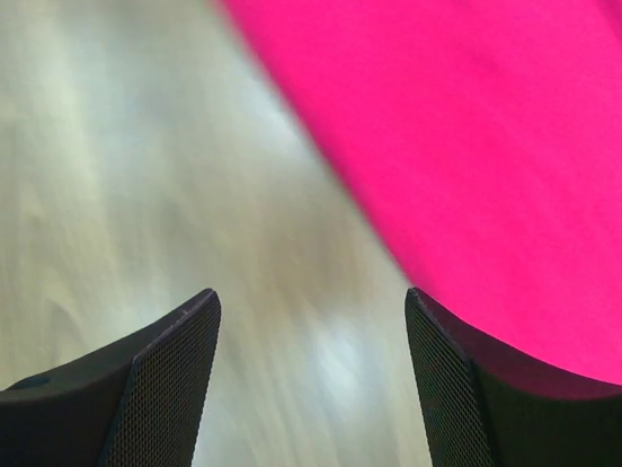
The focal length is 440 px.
<question>the depth at the spot at pixel column 275, row 210?</question>
<answer>23 cm.</answer>
<question>What is the direct line distance between the spot at pixel column 275, row 210 and the spot at pixel column 401, row 41?</question>
<answer>11 cm.</answer>
<question>I want to know how far the spot at pixel column 401, row 41 is from the camera.</question>
<answer>23 cm.</answer>
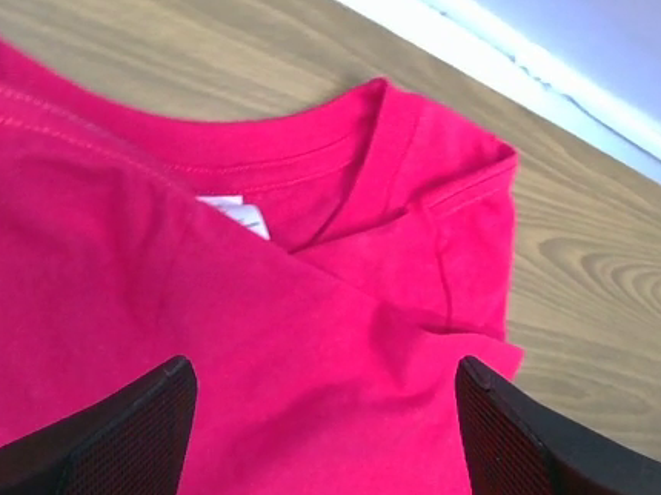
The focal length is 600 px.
<question>the depth at the spot at pixel column 123, row 239?</question>
<answer>20 cm.</answer>
<question>What is the direct line distance between the spot at pixel column 123, row 239 and the spot at pixel column 271, row 71?</question>
<answer>9 cm.</answer>
<question>I want to know how far the spot at pixel column 225, row 412 is from the camera.</question>
<answer>23 cm.</answer>
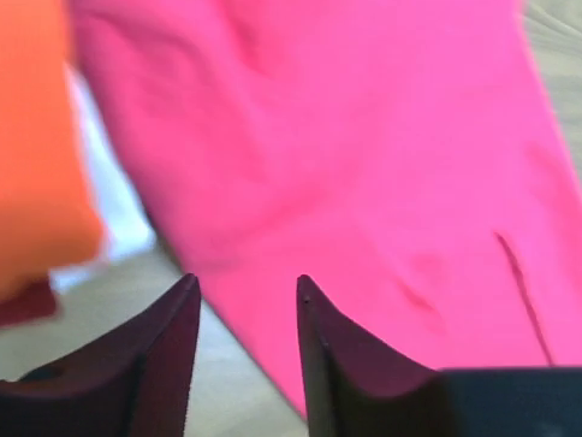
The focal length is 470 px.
<question>the depth at the spot at pixel column 566, row 352?</question>
<answer>42 cm.</answer>
<question>What is the direct line distance between the spot at pixel column 130, row 104 and the spot at pixel column 46, row 30?</question>
<answer>9 cm.</answer>
<question>I want to know how far the spot at pixel column 553, row 190 is from the camera.</question>
<answer>37 cm.</answer>
